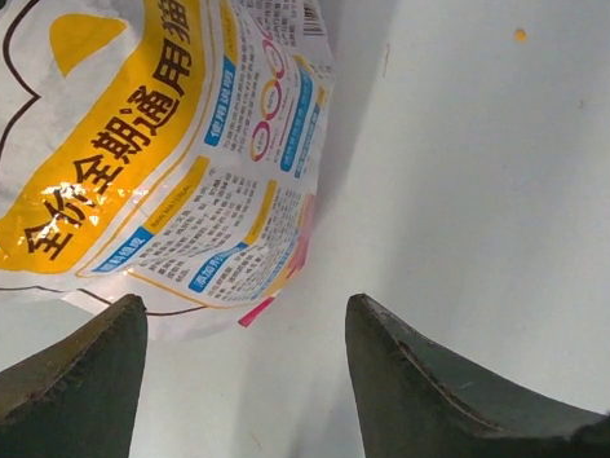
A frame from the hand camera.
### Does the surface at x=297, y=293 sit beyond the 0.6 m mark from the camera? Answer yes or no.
no

